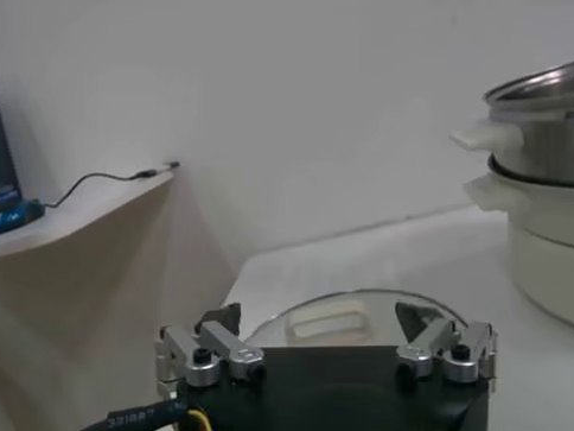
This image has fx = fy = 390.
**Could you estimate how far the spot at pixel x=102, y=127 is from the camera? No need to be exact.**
approximately 30 inches

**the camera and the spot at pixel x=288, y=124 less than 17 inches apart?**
nope

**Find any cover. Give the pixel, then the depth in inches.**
x=325, y=319, 16 inches

